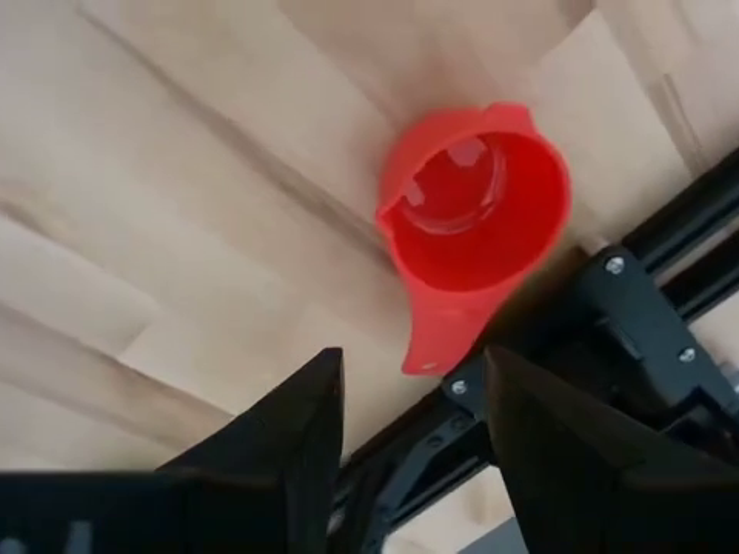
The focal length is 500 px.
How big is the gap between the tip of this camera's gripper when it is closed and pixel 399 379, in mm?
213

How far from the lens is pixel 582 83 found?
0.766 feet

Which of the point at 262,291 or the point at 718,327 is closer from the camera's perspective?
the point at 262,291

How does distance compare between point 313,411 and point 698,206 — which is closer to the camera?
point 313,411

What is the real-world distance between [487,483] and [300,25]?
0.36 meters

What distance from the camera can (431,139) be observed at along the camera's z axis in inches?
7.77

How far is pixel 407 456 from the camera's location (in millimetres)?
321

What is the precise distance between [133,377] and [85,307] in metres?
0.05

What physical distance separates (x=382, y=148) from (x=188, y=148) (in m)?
0.09

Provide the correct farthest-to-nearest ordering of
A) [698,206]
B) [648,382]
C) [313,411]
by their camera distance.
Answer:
[698,206], [648,382], [313,411]

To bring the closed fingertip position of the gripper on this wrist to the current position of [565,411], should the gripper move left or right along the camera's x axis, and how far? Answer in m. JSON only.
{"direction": "right", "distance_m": 0.019}

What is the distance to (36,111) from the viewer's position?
0.19m

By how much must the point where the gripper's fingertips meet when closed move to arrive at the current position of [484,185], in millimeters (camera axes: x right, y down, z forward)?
(42, -61, 120)

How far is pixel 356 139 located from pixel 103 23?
10.5cm

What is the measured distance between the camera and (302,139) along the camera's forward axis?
0.22 m

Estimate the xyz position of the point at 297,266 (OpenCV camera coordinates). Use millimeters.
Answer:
(-37, -5, 255)

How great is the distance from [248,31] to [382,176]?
3.27 inches

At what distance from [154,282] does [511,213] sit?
173 mm

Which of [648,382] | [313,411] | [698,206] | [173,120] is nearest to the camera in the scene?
[313,411]

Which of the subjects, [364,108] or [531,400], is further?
[364,108]

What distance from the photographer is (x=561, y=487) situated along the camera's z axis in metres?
0.07

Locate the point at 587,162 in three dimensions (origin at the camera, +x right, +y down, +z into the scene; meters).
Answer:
(0.114, -0.060, 0.259)

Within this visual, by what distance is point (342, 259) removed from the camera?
25.8 cm

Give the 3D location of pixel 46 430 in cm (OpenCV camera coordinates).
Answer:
(-18.2, 8.7, 27.8)

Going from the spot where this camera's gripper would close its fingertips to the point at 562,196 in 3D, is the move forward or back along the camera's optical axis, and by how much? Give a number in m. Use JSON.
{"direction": "forward", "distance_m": 0.094}

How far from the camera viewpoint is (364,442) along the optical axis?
0.34 metres

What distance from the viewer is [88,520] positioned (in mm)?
35
